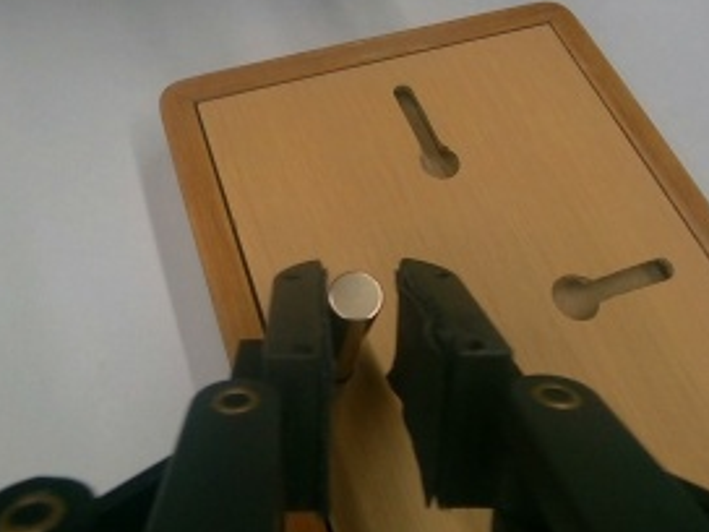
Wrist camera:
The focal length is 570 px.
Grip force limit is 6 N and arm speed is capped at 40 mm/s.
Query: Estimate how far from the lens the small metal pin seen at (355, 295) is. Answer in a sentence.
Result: The estimated depth of the small metal pin seen at (355, 295) from the camera is 3.5 in.
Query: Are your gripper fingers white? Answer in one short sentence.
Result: No, they are black.
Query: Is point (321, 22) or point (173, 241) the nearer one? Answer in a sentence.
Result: Of point (321, 22) and point (173, 241), the lower depth value goes to point (173, 241).
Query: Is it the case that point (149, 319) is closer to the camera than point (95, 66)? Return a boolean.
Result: true
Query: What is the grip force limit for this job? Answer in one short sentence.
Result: The grip force limit is 6 N.
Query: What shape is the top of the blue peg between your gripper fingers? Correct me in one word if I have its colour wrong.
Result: Silver
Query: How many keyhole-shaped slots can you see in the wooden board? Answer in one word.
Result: Two
